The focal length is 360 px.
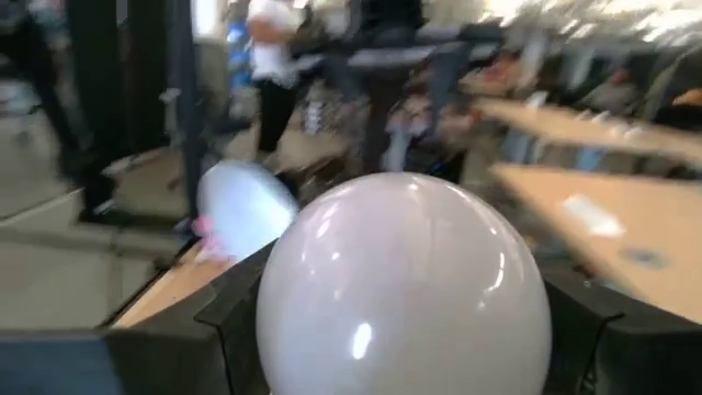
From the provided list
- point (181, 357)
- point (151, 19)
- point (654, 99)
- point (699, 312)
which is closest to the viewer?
point (181, 357)

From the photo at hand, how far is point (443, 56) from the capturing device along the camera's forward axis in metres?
0.28

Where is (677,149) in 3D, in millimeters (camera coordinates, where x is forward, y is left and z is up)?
(2033, -1891, 262)

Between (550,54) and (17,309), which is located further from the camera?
(550,54)

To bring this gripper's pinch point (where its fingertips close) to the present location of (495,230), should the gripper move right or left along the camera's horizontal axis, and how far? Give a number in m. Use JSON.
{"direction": "right", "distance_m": 0.021}

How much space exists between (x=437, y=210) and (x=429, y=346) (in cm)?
2.8

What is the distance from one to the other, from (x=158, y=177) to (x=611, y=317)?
3.30 m

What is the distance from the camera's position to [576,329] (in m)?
0.07

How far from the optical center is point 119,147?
9.502 feet

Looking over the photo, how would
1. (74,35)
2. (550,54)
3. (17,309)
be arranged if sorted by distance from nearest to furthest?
(17,309) < (74,35) < (550,54)

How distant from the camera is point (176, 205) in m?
2.43

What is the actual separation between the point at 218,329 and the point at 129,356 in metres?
0.02

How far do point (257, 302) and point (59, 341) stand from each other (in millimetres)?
46

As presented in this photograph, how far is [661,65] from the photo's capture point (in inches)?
129.90

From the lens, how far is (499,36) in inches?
10.81

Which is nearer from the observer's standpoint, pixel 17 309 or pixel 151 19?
pixel 17 309

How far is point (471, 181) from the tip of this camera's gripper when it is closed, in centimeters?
353.1

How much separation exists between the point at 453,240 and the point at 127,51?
3.40 meters

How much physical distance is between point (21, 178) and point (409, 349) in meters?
4.01

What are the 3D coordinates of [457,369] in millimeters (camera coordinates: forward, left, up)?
(64, -19, -32)

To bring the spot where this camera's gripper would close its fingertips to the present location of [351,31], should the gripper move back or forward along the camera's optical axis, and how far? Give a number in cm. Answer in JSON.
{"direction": "forward", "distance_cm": 17.7}

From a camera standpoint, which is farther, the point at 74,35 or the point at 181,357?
the point at 74,35

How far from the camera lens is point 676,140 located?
2340 mm

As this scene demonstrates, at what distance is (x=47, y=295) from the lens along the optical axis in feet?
5.54

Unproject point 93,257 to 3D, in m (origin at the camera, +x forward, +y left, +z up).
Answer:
(2.021, 1.478, -0.358)

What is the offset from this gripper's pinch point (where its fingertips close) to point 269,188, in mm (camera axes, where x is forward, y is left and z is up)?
(203, 82, 25)

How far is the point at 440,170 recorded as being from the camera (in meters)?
2.61
